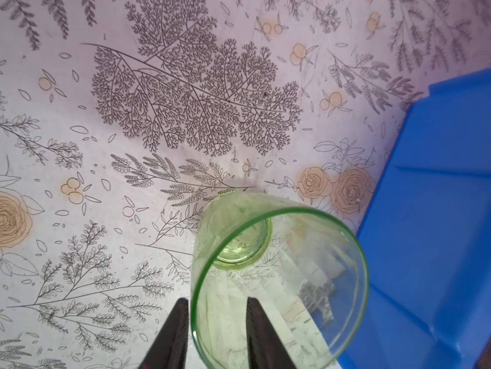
Input: Turn this picture through a full turn: is the blue plastic bin located at column 446, row 230 then on the right or left of it?
[a] left
[b] right
Output: [b] right
Input: Would it be wrong to say the part of the blue plastic bin located at column 446, row 230 is in the left half of the picture?
[a] yes
[b] no
Output: [a] yes
